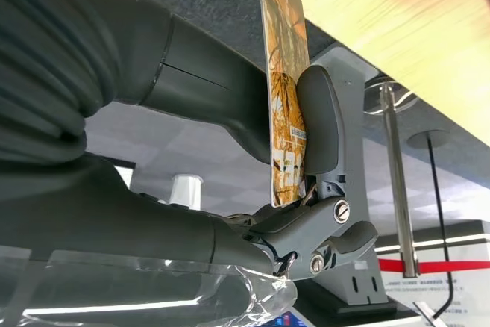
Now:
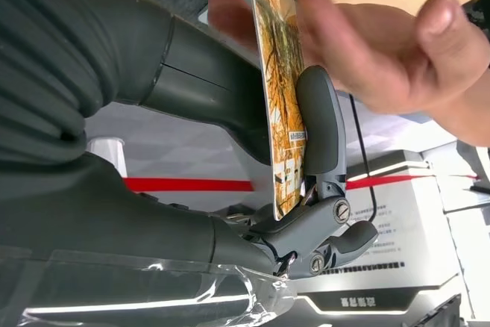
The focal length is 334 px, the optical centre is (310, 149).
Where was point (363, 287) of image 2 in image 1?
out of view
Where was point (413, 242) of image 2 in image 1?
out of view
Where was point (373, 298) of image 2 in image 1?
out of view
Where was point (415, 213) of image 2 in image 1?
out of view
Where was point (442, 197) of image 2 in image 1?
out of view
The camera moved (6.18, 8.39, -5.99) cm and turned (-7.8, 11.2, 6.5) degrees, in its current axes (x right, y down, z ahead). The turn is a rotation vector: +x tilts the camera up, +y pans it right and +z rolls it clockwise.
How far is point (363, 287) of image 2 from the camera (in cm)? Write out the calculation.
Same point in image 1: out of view, so can't triangulate
Depth ≈ 468.6 cm
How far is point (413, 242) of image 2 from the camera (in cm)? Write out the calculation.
Same point in image 1: out of view, so can't triangulate
Depth ≈ 437.6 cm
